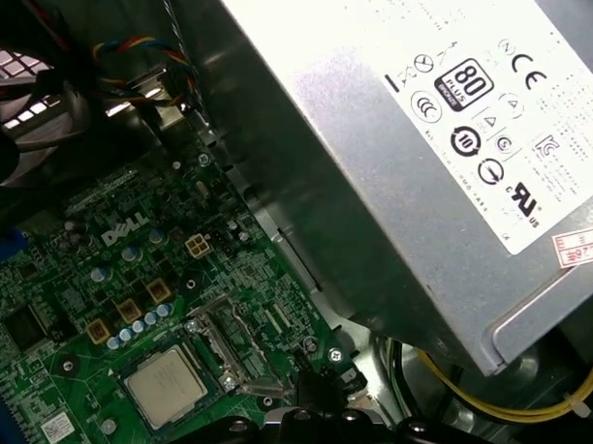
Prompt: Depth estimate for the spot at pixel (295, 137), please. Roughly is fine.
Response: The spot at pixel (295, 137) sits about 9 cm away.

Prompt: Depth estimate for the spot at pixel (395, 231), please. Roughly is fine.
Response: The spot at pixel (395, 231) sits about 8 cm away.

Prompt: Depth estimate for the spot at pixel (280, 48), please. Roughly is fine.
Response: The spot at pixel (280, 48) sits about 8 cm away.

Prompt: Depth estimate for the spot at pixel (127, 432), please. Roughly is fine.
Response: The spot at pixel (127, 432) sits about 19 cm away.

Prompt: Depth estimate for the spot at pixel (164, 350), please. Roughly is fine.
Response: The spot at pixel (164, 350) sits about 20 cm away.

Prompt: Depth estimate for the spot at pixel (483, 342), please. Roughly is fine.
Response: The spot at pixel (483, 342) sits about 7 cm away.

